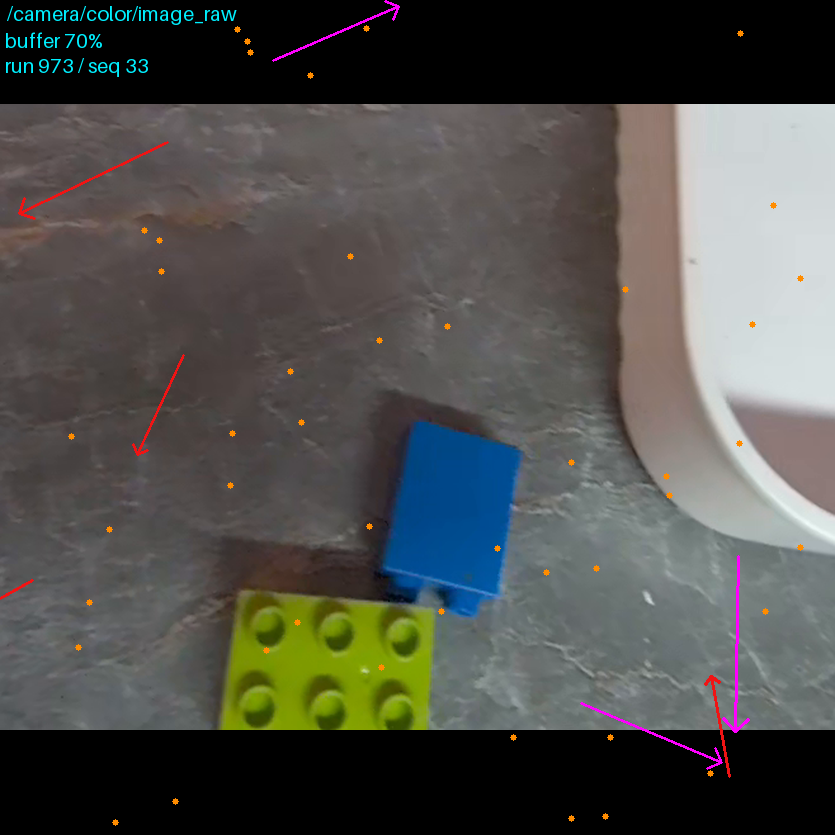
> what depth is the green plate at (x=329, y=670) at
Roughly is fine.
202 millimetres
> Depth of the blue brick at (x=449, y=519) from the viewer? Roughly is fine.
227 millimetres
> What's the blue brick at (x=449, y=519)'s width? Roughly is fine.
32 millimetres
